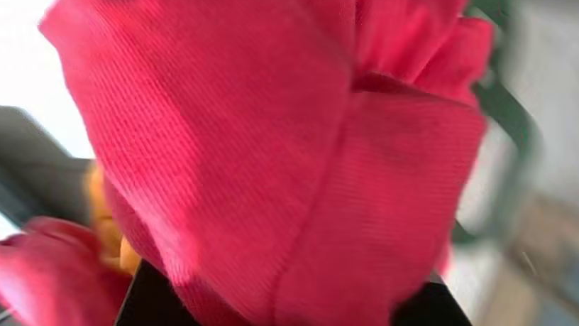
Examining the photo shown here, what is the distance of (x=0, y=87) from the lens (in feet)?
2.080

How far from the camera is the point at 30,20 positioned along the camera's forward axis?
0.622 m

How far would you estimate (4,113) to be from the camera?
64.4 cm

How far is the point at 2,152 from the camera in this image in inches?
25.94

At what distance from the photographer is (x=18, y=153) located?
66.4 cm

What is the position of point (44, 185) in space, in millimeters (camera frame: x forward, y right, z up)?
(686, -394, -36)

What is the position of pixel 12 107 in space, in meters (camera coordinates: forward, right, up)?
(0.645, -0.426, 0.084)

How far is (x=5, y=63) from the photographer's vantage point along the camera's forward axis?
628 millimetres

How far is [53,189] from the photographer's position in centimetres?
69.0

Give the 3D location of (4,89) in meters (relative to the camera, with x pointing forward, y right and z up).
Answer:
(0.636, -0.434, 0.112)

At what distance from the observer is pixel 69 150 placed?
68.1 centimetres

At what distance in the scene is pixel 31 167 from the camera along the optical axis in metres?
0.674
